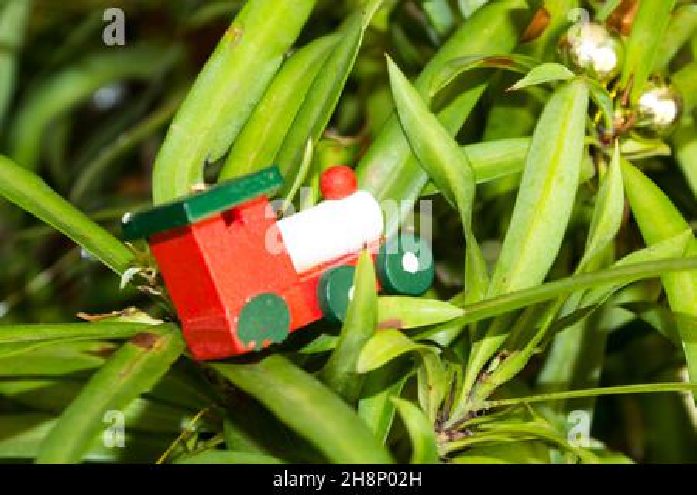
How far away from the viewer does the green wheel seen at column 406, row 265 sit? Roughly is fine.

about 325 mm

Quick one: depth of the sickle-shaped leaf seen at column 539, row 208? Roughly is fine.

about 333 mm

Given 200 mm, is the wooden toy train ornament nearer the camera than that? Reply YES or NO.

NO

